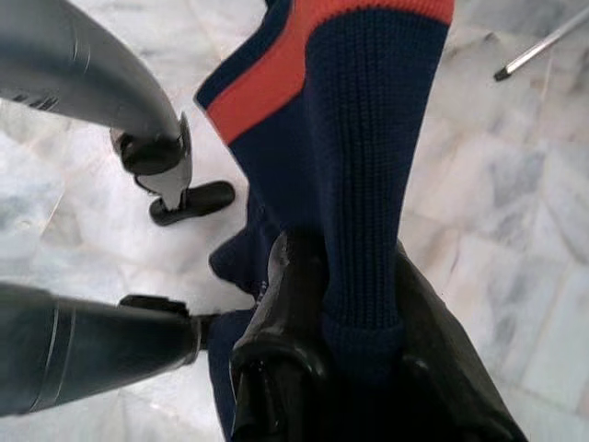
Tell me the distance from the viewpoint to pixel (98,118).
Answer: about 36 centimeters
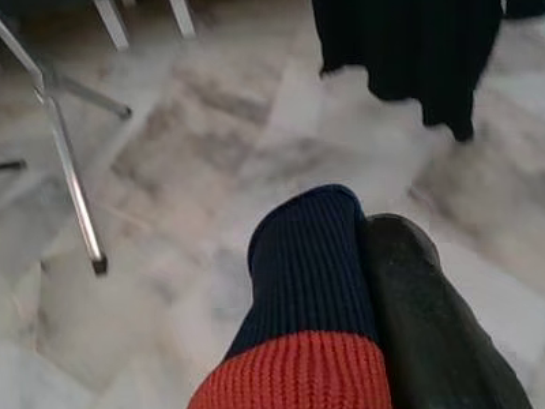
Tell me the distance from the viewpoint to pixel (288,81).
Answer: about 127 centimeters
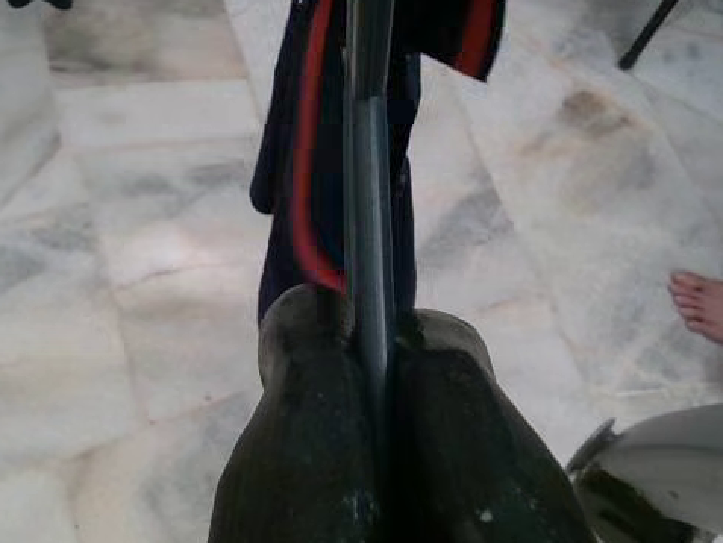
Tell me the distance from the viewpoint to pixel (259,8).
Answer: about 107 centimeters
